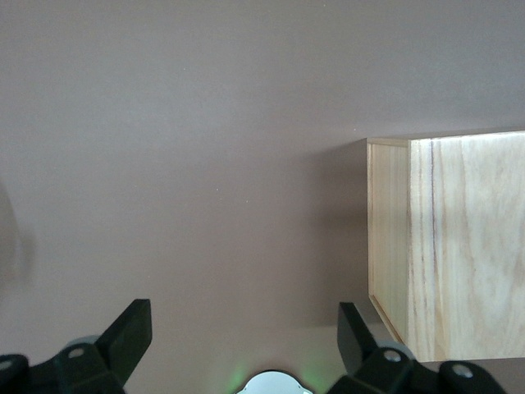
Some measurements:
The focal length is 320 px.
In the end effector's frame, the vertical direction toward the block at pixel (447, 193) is up.
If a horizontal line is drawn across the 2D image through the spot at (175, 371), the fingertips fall above it.
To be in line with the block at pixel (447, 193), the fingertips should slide 10 in to the right.
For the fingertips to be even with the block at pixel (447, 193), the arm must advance 11 in.
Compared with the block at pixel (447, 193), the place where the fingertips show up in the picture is lower.
